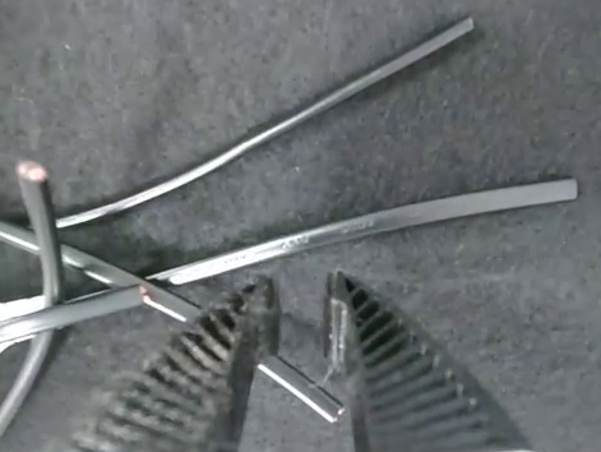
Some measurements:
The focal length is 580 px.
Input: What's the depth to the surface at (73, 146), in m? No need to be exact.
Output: About 0.14 m.
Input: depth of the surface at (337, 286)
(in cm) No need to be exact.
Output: About 13 cm.
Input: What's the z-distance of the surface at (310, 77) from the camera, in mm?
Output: About 127 mm.
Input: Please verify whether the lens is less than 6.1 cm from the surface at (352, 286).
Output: No.
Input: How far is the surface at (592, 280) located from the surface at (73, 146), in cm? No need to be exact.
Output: About 13 cm.
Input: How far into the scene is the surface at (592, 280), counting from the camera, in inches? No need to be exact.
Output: About 5 in.
